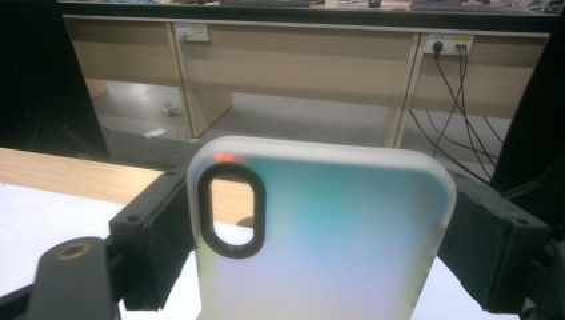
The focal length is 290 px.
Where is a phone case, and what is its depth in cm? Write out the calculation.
Pixel: (320, 234)
Edge pixels: (192, 228), (447, 228)
Size in pixels = 447 − 192 = 255 px
Actual size ≈ 7.0 cm
Distance = focal length × actual size / size in pixels = 290 × 7.0 / 255 = 8.0 cm
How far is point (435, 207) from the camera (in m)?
0.075
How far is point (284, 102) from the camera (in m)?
2.333
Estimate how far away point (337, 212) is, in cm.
7.8
